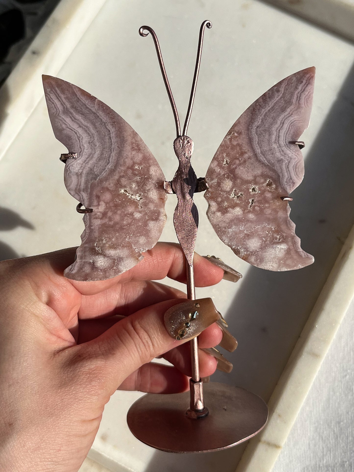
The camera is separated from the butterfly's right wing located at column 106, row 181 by 24.1cm.
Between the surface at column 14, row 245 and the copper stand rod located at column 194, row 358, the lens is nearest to the copper stand rod located at column 194, row 358.
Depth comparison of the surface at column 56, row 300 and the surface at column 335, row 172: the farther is the surface at column 335, row 172.
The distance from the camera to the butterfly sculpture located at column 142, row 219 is 24.2cm.
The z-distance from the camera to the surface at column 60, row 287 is 26.5cm.
